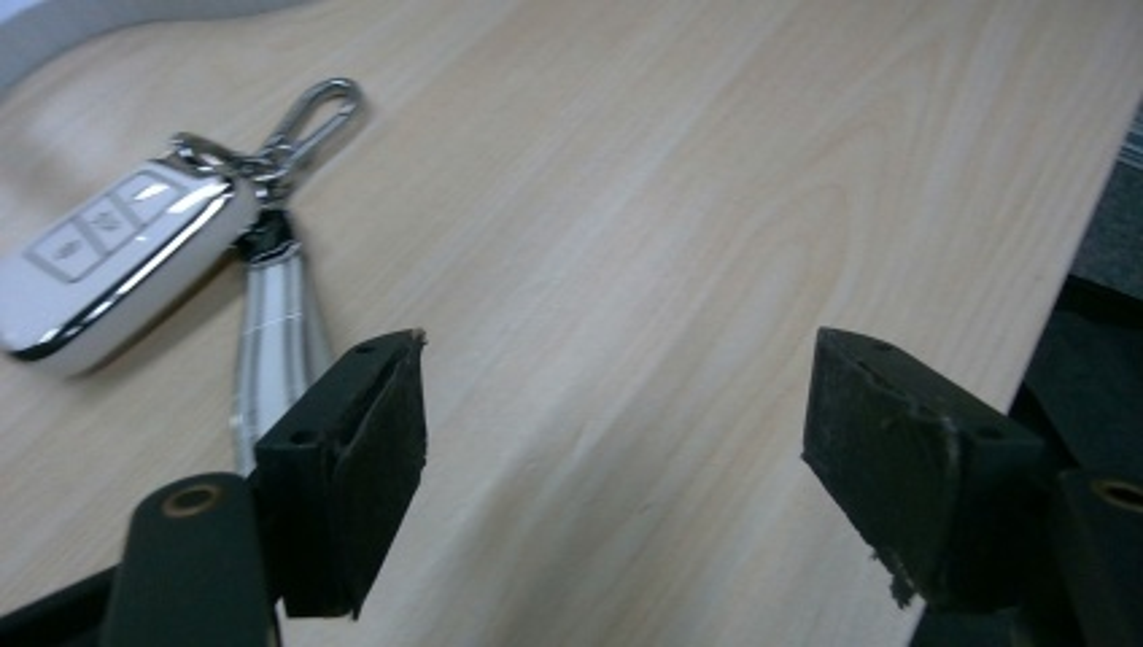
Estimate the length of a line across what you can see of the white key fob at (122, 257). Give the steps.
True span ≈ 3.4 cm
Edges: (86, 205), (159, 311)
Span in pixels = √((159 − 86)² + (311 − 205)²) = 129 px
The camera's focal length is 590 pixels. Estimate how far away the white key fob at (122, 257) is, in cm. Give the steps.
Distance = focal length × true span ÷ span in pixels = 590 × 3.4 ÷ 129 = 15.6 cm
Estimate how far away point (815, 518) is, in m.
0.133
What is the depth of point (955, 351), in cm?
15.0
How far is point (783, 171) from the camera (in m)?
0.176
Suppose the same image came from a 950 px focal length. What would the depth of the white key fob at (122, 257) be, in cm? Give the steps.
Distance = focal length × true span ÷ span in pixels = 950 × 3.4 ÷ 129 = 25.0 cm
